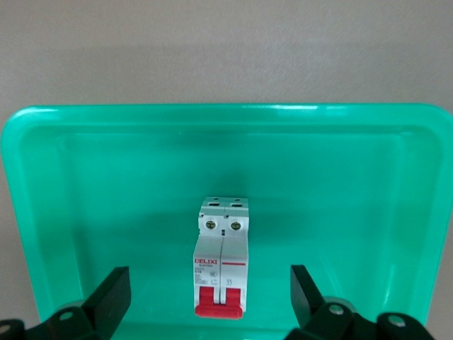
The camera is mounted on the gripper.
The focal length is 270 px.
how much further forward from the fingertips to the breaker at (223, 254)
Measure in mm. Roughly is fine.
14 millimetres
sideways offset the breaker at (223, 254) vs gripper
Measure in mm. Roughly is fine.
8 millimetres to the right
